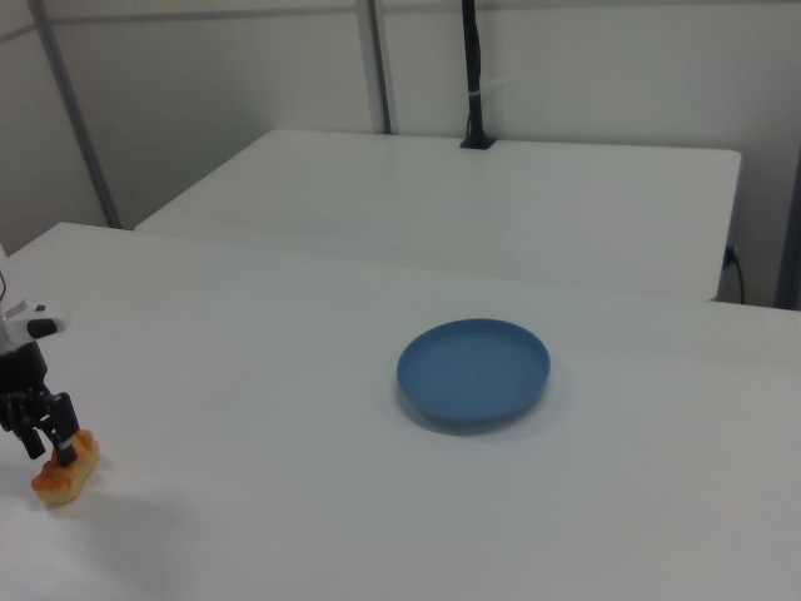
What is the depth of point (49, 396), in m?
0.965
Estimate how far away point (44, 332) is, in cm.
94.2
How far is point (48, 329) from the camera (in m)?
0.942
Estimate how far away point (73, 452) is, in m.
1.005
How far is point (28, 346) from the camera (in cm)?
96.3
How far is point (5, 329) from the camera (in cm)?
91.9
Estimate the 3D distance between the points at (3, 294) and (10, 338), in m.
0.054
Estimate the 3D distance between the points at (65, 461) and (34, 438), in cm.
7.2
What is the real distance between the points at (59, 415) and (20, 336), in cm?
11.1
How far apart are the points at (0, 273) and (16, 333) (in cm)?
7.5
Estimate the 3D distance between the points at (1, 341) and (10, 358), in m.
0.028
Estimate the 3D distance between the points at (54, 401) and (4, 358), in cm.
7.9
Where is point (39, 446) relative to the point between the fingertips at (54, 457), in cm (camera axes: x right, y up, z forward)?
-2.8, 1.2, 1.5
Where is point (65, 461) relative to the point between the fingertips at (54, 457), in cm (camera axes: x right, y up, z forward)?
2.7, 0.1, -2.7
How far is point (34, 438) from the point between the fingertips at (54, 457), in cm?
4.0
